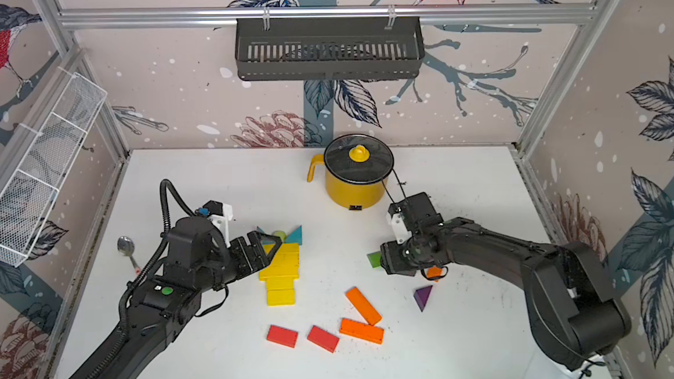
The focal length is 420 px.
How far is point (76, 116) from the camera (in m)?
1.063
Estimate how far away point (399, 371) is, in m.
0.839
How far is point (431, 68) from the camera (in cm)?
108.0
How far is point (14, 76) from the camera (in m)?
0.846
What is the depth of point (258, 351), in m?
0.863
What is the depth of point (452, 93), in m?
1.144
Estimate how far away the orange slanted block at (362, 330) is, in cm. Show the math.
Actual size ≈ 9.2 cm
Opposite edges: (340, 323), (383, 337)
Size in the image = √((383 - 340)² + (337 - 323)²) = 45 px
Depth = focal length · actual size / size in the image = 420 · 9.2 / 45 = 85.9 cm
